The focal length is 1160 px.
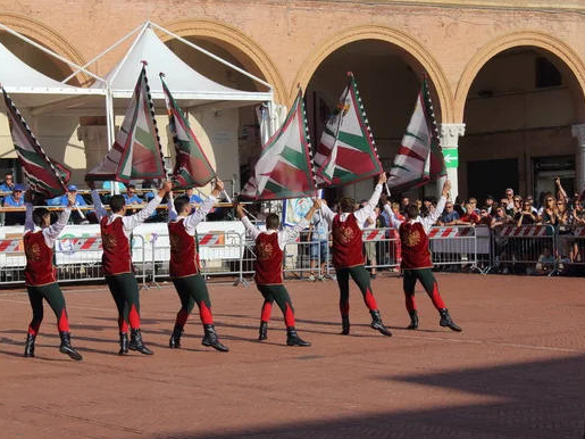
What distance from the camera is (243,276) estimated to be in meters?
24.2

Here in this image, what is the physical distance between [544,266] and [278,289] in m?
11.2

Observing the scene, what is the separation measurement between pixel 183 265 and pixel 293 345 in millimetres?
1591

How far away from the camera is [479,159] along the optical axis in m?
36.3

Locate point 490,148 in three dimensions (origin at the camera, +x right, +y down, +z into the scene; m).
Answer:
(6.10, -2.19, 35.89)

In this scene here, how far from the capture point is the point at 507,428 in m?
8.32

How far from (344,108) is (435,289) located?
9.58 feet

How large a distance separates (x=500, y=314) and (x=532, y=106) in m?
19.5

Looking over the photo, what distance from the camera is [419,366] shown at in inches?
451

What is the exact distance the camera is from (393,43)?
2864 cm

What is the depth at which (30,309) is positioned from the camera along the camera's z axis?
1841cm

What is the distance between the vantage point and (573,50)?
30.6m

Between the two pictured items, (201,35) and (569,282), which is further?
(201,35)

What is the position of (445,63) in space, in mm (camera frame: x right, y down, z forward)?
(3850, -3922, 29182)

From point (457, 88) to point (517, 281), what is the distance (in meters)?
8.70

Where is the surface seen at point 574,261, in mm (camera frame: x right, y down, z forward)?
(5390, 793, 22266)

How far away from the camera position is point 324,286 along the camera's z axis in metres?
22.1

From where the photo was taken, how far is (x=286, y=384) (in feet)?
34.4

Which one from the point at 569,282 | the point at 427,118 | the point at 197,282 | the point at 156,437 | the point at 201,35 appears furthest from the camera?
the point at 201,35

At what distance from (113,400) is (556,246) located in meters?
14.5

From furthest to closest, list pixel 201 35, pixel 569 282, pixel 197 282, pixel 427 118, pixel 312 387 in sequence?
pixel 201 35
pixel 569 282
pixel 427 118
pixel 197 282
pixel 312 387

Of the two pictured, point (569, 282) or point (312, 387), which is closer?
point (312, 387)

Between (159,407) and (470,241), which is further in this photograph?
(470,241)
